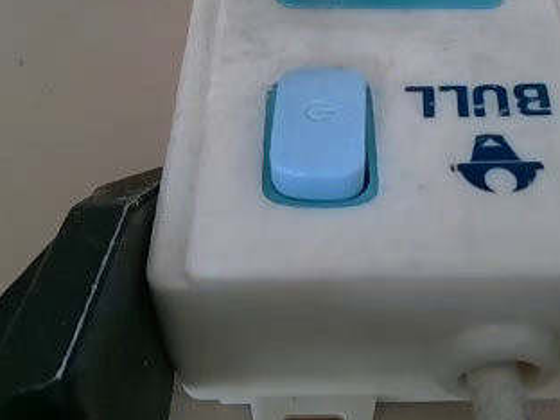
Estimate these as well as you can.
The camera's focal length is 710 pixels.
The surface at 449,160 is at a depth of 3.1 inches.
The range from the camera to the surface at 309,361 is 3.2 inches.
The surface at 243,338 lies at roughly 3.1 inches from the camera.
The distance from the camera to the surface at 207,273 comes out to 2.8 inches.
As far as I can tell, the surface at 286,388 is 3.4 inches from the camera.
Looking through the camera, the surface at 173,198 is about 3.0 inches away.
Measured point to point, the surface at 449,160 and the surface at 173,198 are 1.2 inches apart.
